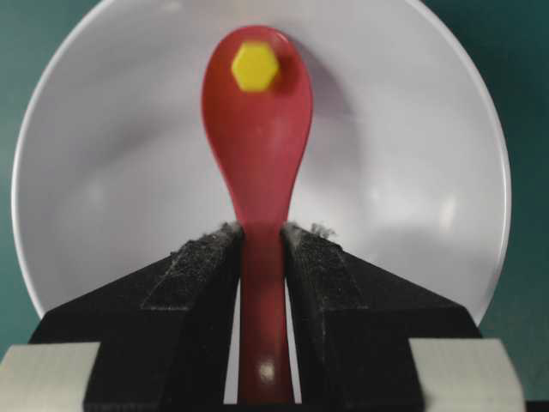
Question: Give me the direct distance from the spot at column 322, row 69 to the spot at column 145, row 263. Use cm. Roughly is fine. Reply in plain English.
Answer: The actual distance between the spot at column 322, row 69 and the spot at column 145, row 263 is close to 10 cm.

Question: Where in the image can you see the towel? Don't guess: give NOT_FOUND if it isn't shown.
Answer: NOT_FOUND

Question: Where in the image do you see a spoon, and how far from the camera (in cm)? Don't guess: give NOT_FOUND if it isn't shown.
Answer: column 258, row 146, 17 cm

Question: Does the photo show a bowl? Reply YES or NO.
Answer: YES

